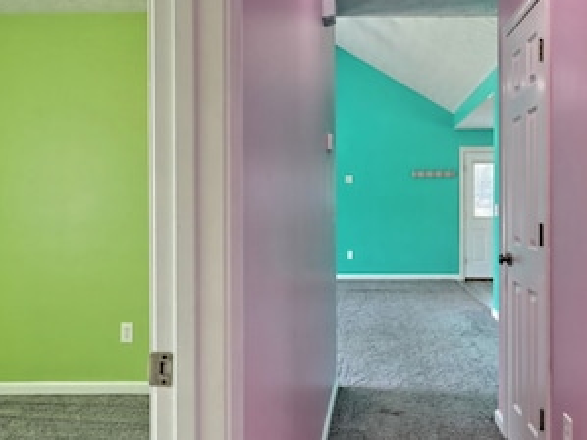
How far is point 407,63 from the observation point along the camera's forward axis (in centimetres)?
734

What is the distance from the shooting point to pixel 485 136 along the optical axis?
8.47m

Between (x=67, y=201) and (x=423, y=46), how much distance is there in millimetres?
4320

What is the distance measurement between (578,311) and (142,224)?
2.59 m

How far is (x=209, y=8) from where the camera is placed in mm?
885

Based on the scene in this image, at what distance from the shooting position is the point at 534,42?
6.93ft

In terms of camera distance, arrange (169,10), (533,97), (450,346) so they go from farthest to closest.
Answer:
(450,346)
(533,97)
(169,10)

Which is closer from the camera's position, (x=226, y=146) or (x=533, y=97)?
(x=226, y=146)

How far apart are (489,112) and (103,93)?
5029 mm

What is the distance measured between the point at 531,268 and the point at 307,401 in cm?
107

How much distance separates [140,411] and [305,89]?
2.21m

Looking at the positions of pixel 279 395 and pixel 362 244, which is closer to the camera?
pixel 279 395

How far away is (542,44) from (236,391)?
1788 mm

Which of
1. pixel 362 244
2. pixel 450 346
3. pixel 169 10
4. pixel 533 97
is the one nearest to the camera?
pixel 169 10

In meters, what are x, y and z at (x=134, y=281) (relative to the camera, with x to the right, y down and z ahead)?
(-0.94, 0.37, 3.53)

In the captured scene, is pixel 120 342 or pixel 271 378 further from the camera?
pixel 120 342

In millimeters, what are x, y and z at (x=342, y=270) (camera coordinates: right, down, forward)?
(834, 794, 8734)

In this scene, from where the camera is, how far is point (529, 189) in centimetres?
223

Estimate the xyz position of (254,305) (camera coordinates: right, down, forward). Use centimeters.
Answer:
(-7, 18, 118)

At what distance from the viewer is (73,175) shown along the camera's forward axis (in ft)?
11.6

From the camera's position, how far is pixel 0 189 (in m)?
3.59

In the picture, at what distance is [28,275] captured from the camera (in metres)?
3.61

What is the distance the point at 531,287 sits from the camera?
2209 millimetres
